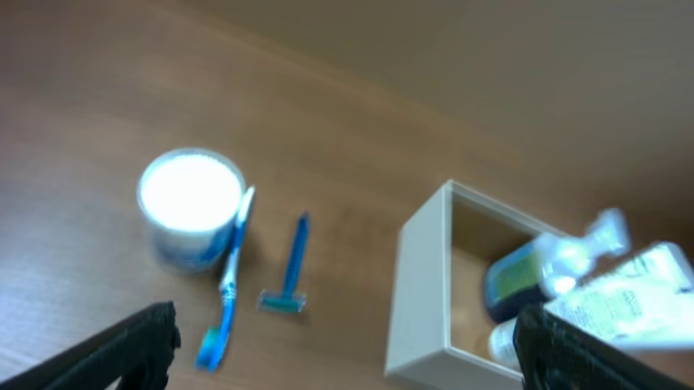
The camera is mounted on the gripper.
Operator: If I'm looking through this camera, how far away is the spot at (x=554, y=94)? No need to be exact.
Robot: 60cm
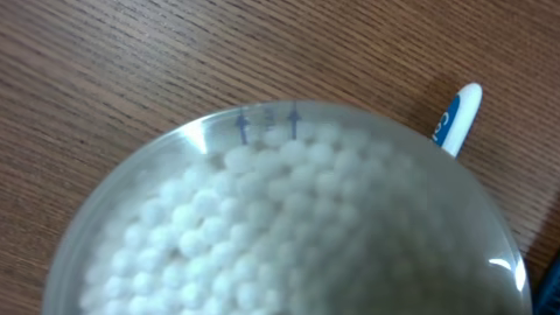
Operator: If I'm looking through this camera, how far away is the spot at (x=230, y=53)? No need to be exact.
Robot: 14cm
